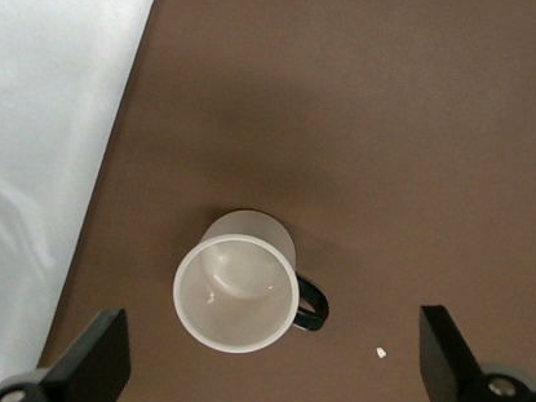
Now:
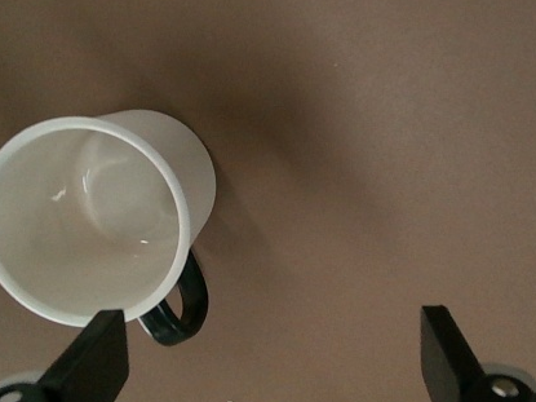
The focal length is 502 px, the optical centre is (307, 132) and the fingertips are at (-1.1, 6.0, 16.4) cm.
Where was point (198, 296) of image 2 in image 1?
[317, 296]
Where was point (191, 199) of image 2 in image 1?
[281, 249]
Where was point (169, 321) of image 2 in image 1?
[310, 316]
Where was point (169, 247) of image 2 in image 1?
[285, 282]
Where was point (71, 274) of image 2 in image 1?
[243, 326]
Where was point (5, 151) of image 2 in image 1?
[177, 287]
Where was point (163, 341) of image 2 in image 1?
[314, 329]
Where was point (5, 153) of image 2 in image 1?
[178, 287]
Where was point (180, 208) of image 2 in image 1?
[278, 257]
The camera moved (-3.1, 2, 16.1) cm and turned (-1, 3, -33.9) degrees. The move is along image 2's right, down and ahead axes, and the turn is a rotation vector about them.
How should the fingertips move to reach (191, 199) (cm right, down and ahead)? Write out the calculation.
In image 1: (281, 249)
Lens distortion: small
Without the rotation = (281, 249) rotated by (1, -3, 33.9) degrees = (197, 199)
Shift in x = 197 - 191 = 6 px, too small to triangulate
Estimated depth ~ 24.5 cm
Right of the camera = (x - centre x) * depth / focal length = (191 - 307) * 24.5 / 502 = -5.7 cm
Down from the camera = (y - centre y) * depth / focal length = (199 - 132) * 24.5 / 502 = 3.3 cm
From the fingertips = (right, down, depth) - fingertips = (-5.7, 3.3, 24.5) - (-1.1, 6.0, 16.4) = (-4.6, -2.7, 8.1) cm
Between the fingers? no
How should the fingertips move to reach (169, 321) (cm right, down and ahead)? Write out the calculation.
In image 1: (310, 316)
Lens distortion: small
Without the rotation = (310, 316) rotated by (1, -3, 33.9) degrees = (185, 271)
Shift in y = 271 - 321 = -50 px
Pixels from centre = 271 - 132 = 139 px
Depth = (focal length * move down - pixels from centre * move ahead) / shift = (502 * 2 - 139 * 16.1) / (-50) = (1004 - 2237.9) / (-50) = -1233.9 / (-50) = 24.7 cm
Right of the camera = (x - centre x) * depth / focal length = (169 - 307) * 24.7 / 502 = -6.8 cm
Down from the camera = (y - centre y) * depth / focal length = (321 - 132) * 24.7 / 502 = 9.3 cm
From the fingertips = (right, down, depth) - fingertips = (-6.8, 9.3, 24.7) - (-1.1, 6.0, 16.4) = (-5.7, 3.3, 8.3) cm
Between the fingers? no
